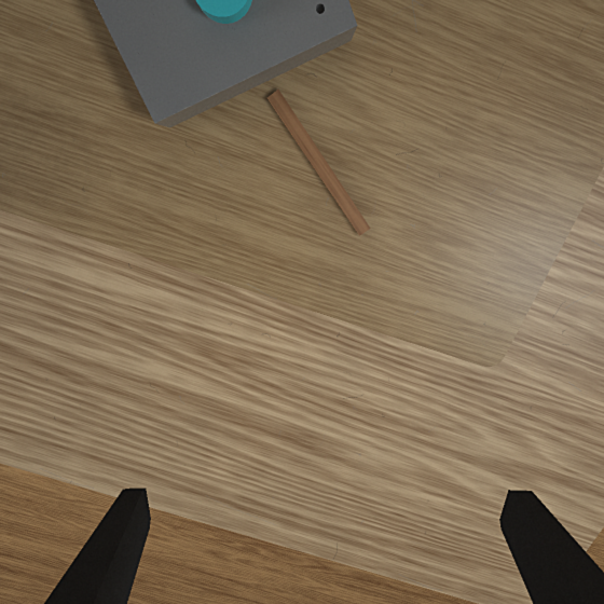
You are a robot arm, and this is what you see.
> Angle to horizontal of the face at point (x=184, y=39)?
0 degrees
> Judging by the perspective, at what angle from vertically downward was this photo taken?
17 degrees
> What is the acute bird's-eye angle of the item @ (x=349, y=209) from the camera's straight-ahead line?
34 degrees
